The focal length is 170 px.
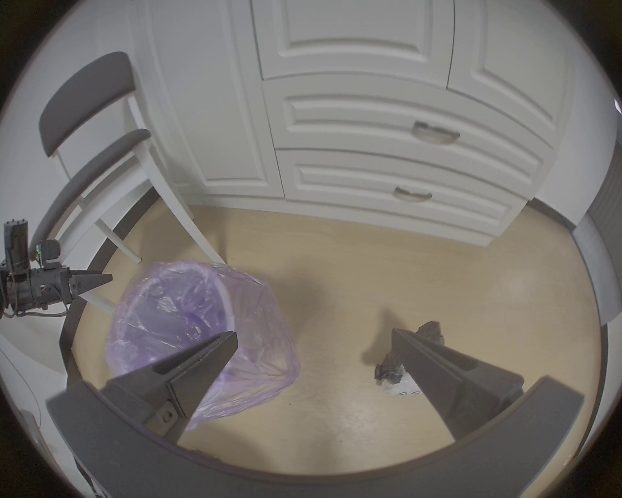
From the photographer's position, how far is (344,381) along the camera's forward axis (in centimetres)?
30.8

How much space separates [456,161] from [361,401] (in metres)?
0.595

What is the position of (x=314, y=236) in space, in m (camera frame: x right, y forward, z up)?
(0.012, 0.565, 0.045)

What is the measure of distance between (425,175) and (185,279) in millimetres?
576

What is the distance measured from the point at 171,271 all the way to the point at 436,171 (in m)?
0.613

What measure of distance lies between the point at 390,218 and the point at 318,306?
0.367 meters

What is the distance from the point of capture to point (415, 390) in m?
0.240

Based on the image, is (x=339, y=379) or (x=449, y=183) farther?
(x=449, y=183)

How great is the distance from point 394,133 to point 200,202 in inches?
33.02

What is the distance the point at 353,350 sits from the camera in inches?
13.70

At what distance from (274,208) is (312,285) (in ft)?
1.128

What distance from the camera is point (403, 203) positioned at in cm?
45.6

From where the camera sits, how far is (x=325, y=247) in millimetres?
534

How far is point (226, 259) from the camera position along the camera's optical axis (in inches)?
20.97

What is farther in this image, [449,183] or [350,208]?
[350,208]

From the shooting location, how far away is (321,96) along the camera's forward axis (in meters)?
0.287

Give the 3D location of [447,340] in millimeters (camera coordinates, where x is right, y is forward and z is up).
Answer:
(352, 325, -235)

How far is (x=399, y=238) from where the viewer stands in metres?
0.532

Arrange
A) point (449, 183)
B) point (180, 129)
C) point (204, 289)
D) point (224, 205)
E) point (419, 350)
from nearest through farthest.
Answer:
point (419, 350), point (204, 289), point (449, 183), point (180, 129), point (224, 205)

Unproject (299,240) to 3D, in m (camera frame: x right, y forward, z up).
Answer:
(-0.037, 0.558, 0.029)

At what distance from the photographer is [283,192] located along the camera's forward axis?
21.64 inches

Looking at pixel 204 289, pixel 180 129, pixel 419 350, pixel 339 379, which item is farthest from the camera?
pixel 180 129
